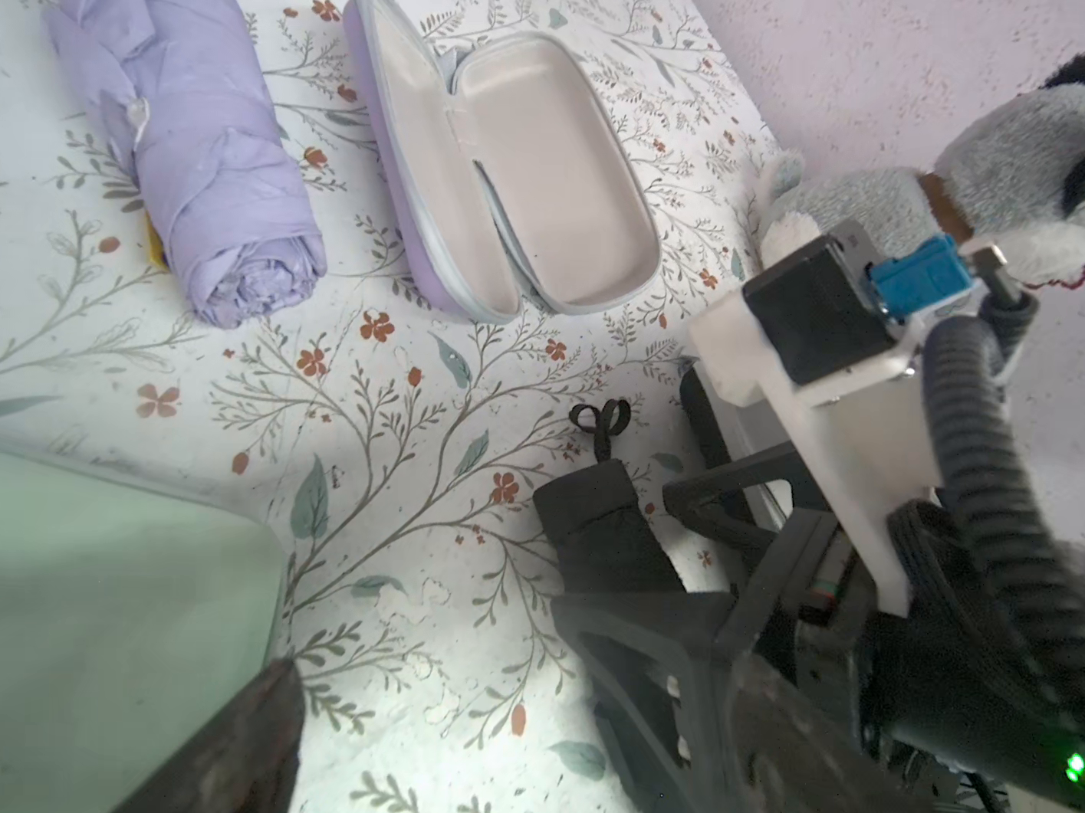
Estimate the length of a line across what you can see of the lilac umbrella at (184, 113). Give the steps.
Real size ≈ 6.4 cm
Edge pixels: (109, 143), (264, 83)
Apparent size = sqrt((264 - 109)^2 + (143 - 83)^2) = 166 px
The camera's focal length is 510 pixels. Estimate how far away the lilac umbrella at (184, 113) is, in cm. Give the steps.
Distance = focal length * real size / apparent size = 510 * 6.4 / 166 = 19.7 cm
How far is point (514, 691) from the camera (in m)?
0.213
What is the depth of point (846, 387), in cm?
13.0
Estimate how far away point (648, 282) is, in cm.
30.6
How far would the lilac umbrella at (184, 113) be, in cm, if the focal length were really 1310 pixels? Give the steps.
Distance = focal length * real size / apparent size = 1310 * 6.4 / 166 = 50.5 cm
